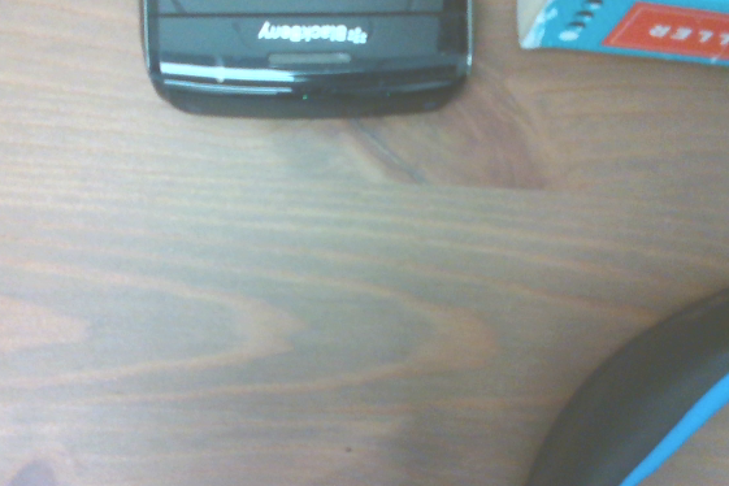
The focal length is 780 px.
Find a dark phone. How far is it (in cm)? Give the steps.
Position in the image: (263, 27)
Endpoints: (143, 28), (471, 28)
Size in the image = 471 − 143 = 328 px
Actual size ≈ 5.8 cm
Depth = focal length × actual size / size in the image = 780 × 5.8 / 328 = 13.8 cm
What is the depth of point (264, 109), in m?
0.14
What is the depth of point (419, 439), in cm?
15.4
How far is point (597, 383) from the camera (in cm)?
14.3
